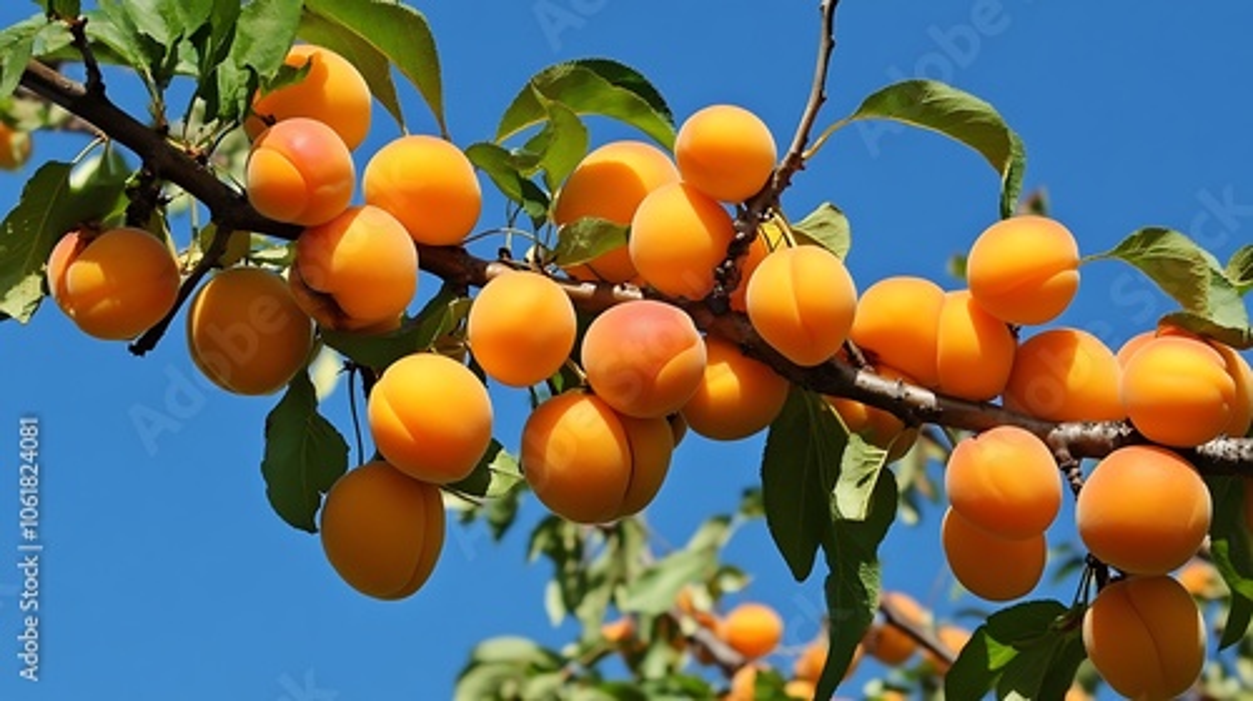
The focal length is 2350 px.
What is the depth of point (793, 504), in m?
0.81
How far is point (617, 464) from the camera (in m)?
0.75
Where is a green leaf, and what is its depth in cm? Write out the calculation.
Location: (800, 479)
Opposite edges: (798, 579), (805, 391)
Span in the image = sqrt((805 - 798)^2 + (579 - 391)^2) = 188 px
Real span ≈ 6.5 cm
Depth = focal length * real span / span in the image = 2350 * 6.5 / 188 = 81.2 cm
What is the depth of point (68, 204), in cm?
78.5
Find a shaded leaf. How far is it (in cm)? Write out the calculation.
Location: (953, 126)
Opposite edges: (883, 88), (1023, 166)
Span in the image = sqrt((1023 - 883)^2 + (166 - 88)^2) = 160 px
Real span ≈ 5.4 cm
Depth = focal length * real span / span in the image = 2350 * 5.4 / 160 = 79.3 cm
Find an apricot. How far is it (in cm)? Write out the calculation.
Location: (592, 459)
Opposite edges: (522, 444), (665, 471)
Span in the image = sqrt((665 - 522)^2 + (471 - 444)^2) = 146 px
Real span ≈ 4.6 cm
Depth = focal length * real span / span in the image = 2350 * 4.6 / 146 = 74.0 cm
